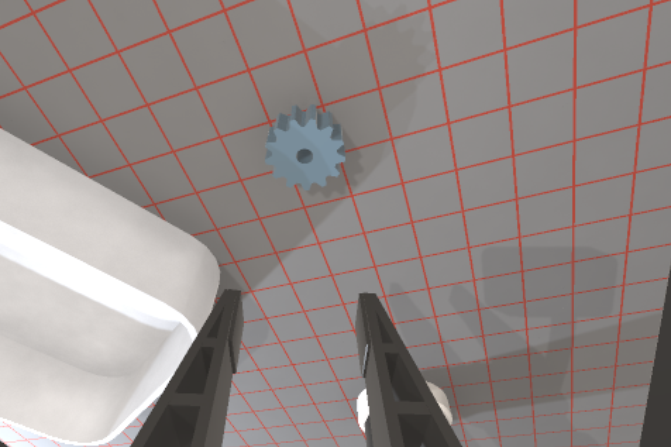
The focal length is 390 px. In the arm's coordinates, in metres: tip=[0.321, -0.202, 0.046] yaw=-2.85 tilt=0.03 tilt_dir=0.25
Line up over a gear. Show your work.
Gear: at (305, 138)
Going straight down, the gripper lands at: (307, 132)
Error right in the image ~ -0.002 m
Error up in the image ~ 0.007 m
Image right, in the arm's axes = (cos(yaw), sin(yaw)) = (cos(-2.85), sin(-2.85)) = (-0.958, -0.287)
Image up, in the arm's axes = (-sin(yaw), cos(yaw)) = (0.287, -0.958)
Move = error right * image right + error up * image up = -0.002 * (-0.958, -0.287) + 0.007 * (0.287, -0.958) = (0.004, -0.006) m
Goal = tip + move = (0.321, -0.202) + (0.004, -0.006) = (0.325, -0.208) m
Length of the move = sqrt(0.004**2 + (-0.006)**2) = 0.007 m
Already lined up (within 0.02 m)? 0.007 < 0.02, so yes
